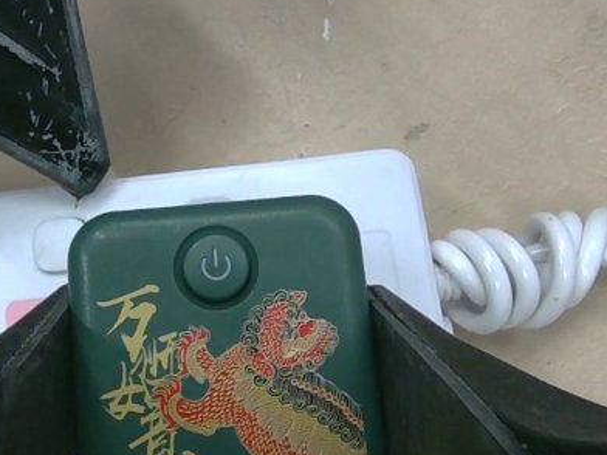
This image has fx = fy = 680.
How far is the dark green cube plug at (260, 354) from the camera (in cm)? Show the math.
Real size ~ 5.3 cm
Endpoints: (76, 371), (370, 344)
Size in the image = sqrt((370 - 76)**2 + (371 - 344)**2) = 295 px
Depth = focal length * real size / size in the image = 680 * 5.3 / 295 = 12.2 cm
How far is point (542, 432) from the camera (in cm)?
6.6
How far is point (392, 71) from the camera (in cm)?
24.9
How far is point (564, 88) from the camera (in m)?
0.245
